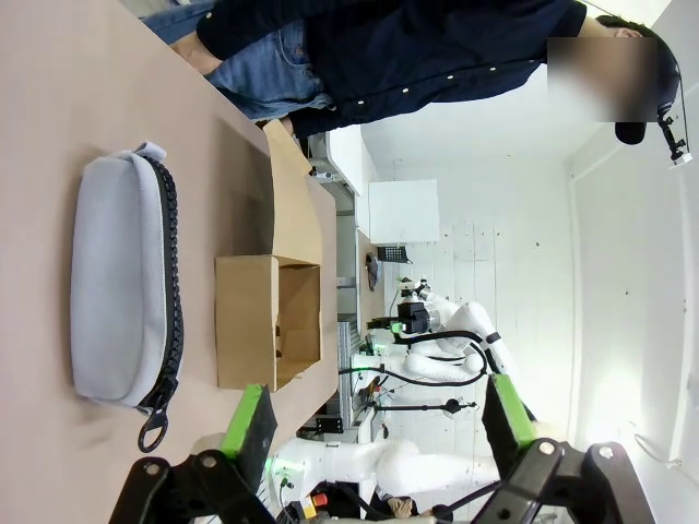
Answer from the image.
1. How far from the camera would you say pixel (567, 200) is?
Approximately 319.6 cm
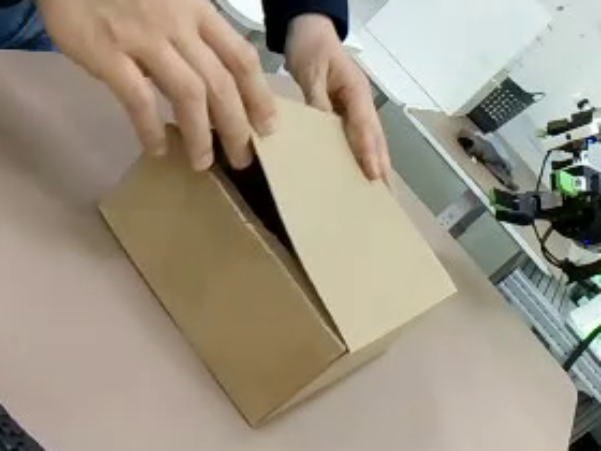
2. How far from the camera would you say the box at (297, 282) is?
Approximately 44.1 cm
